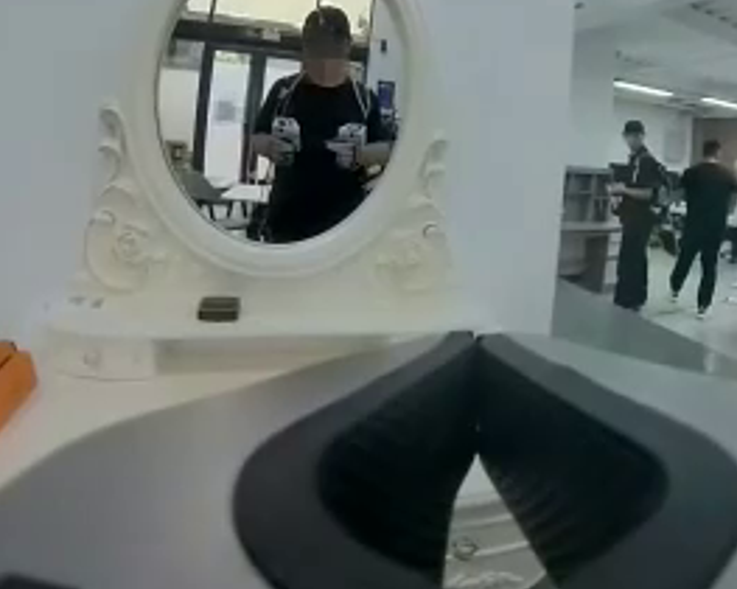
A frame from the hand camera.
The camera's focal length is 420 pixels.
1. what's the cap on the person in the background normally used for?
it's worn on the head, often to keep the sun out of your eyes.
2. Estimate the camera's range to point <222, 366>. I need it in mm. Roughly is fine.
765 millimeters
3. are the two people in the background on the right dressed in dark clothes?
yes, they're both wearing dark clothes.
4. Depth of point <205, 340> from the viewer (mm)? Roughly is fine.
735 millimeters
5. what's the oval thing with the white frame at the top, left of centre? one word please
mirror
6. Estimate how far from the lens the table at <119, 408> is. I need it in mm. Roughly is fine.
642 millimeters
